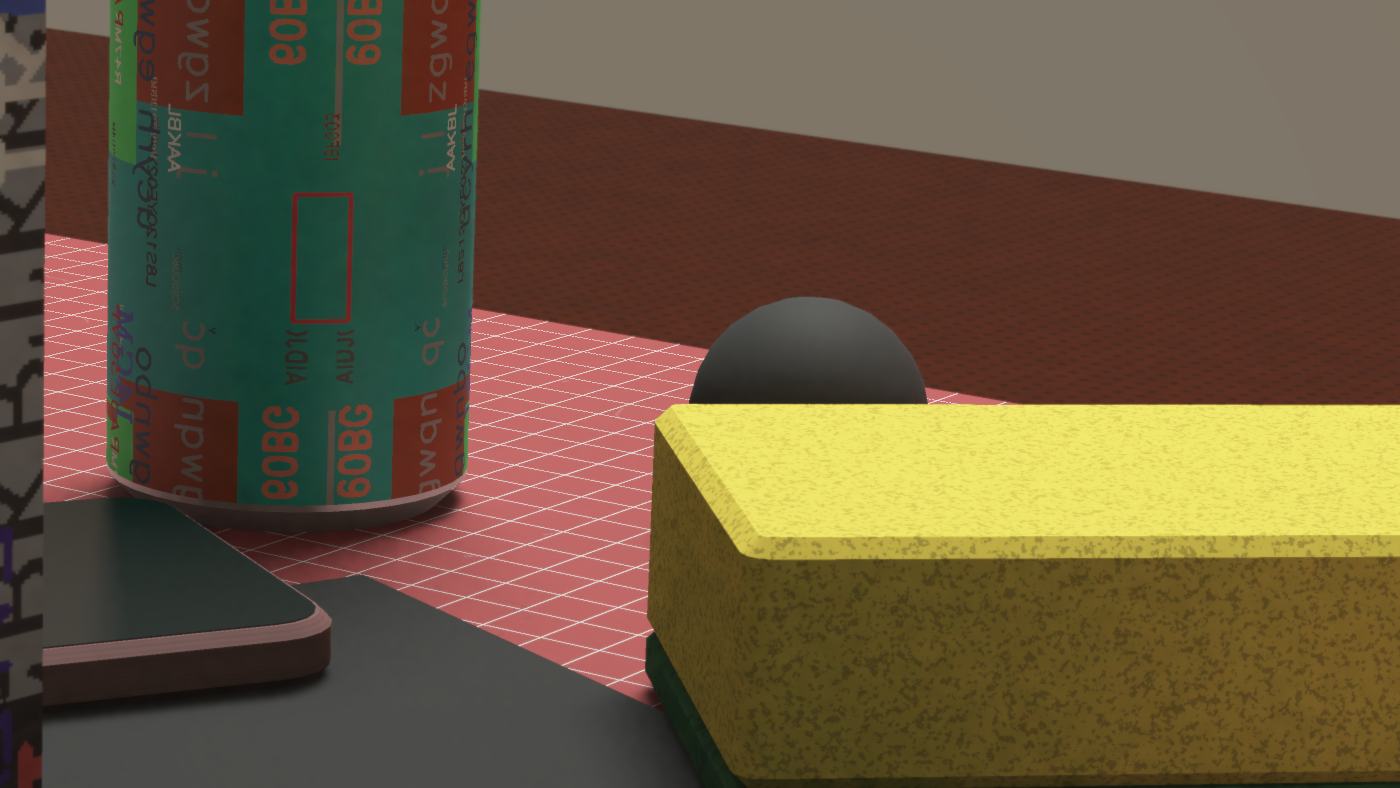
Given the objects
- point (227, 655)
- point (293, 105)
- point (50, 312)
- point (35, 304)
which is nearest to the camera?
point (35, 304)

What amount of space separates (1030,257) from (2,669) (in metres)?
4.440

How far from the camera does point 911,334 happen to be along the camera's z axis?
430.7 centimetres

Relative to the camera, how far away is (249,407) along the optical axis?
57.8 cm

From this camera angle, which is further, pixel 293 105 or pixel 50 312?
pixel 50 312

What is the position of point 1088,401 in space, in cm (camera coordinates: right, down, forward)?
(38.2, 0.7, 403.4)

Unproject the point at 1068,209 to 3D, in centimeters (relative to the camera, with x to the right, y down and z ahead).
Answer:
(45.5, -22.8, 506.7)

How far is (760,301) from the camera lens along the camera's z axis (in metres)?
4.442

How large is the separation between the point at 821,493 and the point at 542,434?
0.183m

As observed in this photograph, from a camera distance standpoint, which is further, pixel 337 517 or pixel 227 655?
pixel 337 517

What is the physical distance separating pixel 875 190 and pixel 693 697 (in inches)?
184.04

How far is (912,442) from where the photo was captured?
49.8 cm

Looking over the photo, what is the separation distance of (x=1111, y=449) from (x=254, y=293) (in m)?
0.137

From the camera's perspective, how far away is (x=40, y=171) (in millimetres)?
331

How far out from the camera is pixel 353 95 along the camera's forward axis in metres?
0.570

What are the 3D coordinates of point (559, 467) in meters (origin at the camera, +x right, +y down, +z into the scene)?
(-0.022, 0.011, 0.630)

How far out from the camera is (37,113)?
0.329 m

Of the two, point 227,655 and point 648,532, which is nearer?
point 227,655

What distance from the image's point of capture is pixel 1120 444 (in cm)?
50.1

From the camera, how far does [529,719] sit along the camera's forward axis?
0.500 meters

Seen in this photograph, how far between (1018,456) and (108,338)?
0.533ft

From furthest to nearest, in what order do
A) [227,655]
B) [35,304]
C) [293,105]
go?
[293,105] → [227,655] → [35,304]

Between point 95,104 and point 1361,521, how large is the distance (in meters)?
5.169
